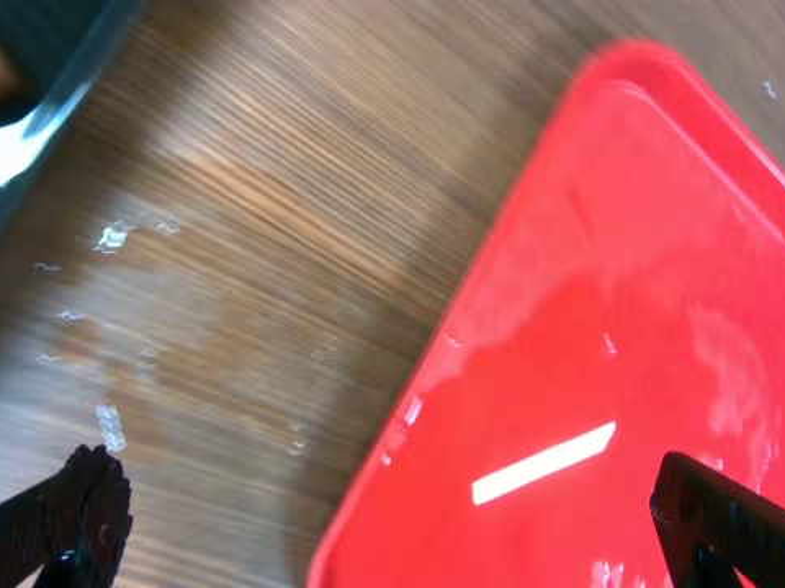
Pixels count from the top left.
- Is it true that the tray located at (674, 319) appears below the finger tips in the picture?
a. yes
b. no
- b.
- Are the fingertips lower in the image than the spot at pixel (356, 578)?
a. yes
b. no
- b.
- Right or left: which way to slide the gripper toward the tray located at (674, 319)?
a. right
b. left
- a.
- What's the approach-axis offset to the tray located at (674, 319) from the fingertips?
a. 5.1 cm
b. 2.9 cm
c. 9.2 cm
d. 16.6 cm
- d.
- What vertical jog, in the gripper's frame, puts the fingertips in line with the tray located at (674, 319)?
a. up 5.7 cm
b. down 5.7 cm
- b.
